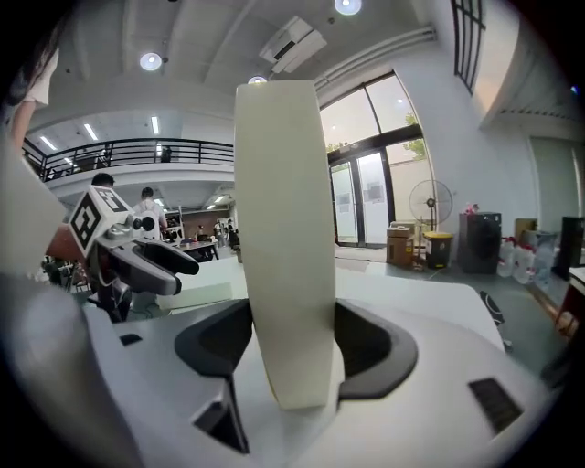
The surface at (304, 168) and the surface at (219, 207) are seven hundred sixty-one centimetres apart.
Along the camera's viewing axis, the surface at (313, 189) is seven centimetres out.
Between the surface at (304, 168) and the surface at (351, 158), the one that comes first in depth is the surface at (304, 168).
From the look of it, the surface at (404, 127) is two hundred five centimetres from the camera.
